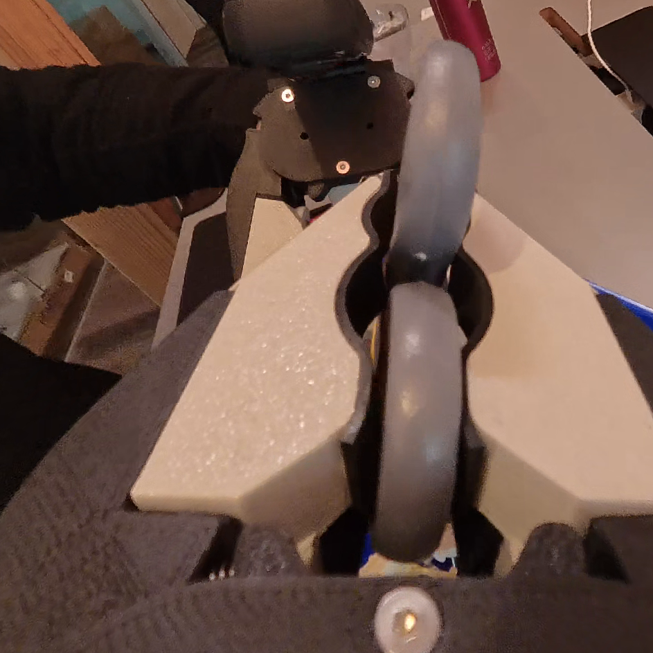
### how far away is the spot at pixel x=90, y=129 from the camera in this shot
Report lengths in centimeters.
41.6 centimeters

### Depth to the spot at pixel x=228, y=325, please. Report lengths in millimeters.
91 millimeters

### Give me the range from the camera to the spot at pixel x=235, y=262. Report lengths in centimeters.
26.3 centimeters

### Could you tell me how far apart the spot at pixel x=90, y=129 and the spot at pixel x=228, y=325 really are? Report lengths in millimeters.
387 millimeters

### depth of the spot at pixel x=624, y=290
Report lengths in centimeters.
41.1 centimeters

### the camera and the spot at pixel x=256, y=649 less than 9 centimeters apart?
Yes

